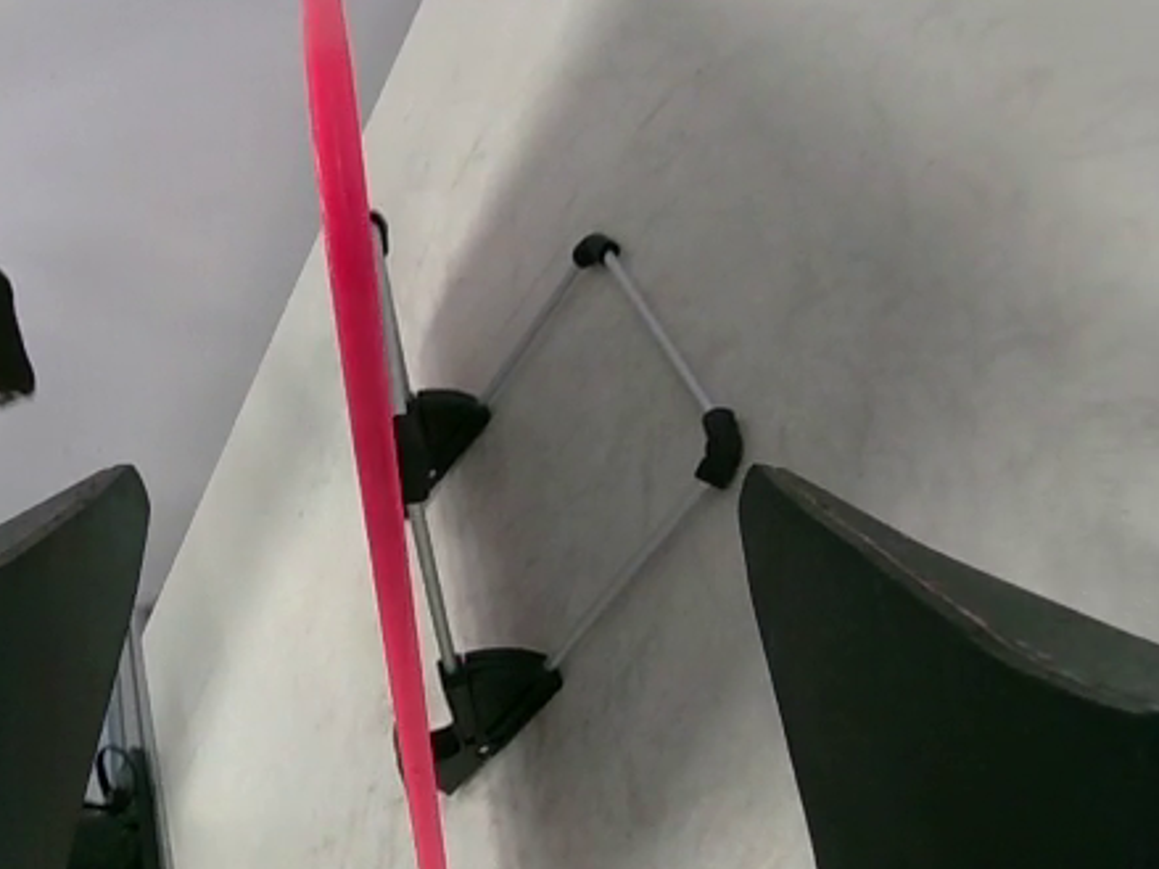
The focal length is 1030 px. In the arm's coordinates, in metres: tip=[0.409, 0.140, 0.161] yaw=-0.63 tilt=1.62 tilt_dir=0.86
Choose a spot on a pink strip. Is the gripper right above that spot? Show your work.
Pink strip: pixel (349, 241)
Where the gripper would land: (1065, 747)
Offset right in the picture ≈ 0.017 m, ignoring height (the point only appears left of the landing spot because of the viewpoint)
Offset up in the picture ≈ 0.022 m
Picture right, in the arm's axes = (cos(yaw), sin(yaw)) = (cos(-0.63), sin(-0.63)) = (0.808, -0.589)
Picture up, in the arm's axes = (-sin(yaw), cos(yaw)) = (0.589, 0.808)
Move = offset right * picture right + offset up * picture up = 0.017 * (0.808, -0.589) + 0.022 * (0.589, 0.808) = (0.027, 0.008) m
Goal = tip + move = (0.409, 0.140) + (0.027, 0.008) = (0.436, 0.148) m
Length of the move = sqrt(0.027^2 + 0.008^2) = 0.028 m
Lined up (within 0.02 m)? 0.028 >= 0.02, so no
